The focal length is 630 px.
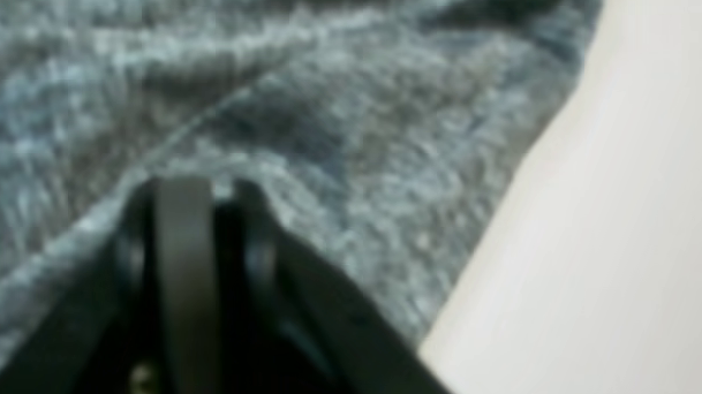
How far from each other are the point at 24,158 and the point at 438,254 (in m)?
0.080

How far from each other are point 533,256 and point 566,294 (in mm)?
10

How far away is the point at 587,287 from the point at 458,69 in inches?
2.06

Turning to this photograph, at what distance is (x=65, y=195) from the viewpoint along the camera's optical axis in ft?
0.364

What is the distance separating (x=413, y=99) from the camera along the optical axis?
136mm

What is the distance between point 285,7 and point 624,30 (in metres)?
0.079

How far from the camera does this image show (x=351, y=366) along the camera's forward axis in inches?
2.90

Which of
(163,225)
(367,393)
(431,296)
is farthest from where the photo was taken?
(431,296)

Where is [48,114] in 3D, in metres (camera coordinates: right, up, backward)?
(-0.057, 0.016, -0.114)

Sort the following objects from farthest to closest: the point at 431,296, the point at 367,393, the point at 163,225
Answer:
the point at 431,296 → the point at 163,225 → the point at 367,393

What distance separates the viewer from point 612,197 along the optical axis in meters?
0.150

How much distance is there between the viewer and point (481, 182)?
135 mm

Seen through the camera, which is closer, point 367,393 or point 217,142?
point 367,393

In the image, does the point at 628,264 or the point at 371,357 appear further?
the point at 628,264

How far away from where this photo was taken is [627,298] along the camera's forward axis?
0.145 meters

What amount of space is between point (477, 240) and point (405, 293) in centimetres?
2.1

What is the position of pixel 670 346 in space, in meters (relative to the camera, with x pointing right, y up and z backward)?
(0.065, -0.032, -0.146)

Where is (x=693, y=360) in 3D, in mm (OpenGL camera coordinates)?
(70, -35, -147)

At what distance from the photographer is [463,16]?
151mm

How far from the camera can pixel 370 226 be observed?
0.123 m

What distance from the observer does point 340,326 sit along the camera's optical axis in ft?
0.267

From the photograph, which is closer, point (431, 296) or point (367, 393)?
point (367, 393)

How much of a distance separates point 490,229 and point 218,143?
0.057 metres
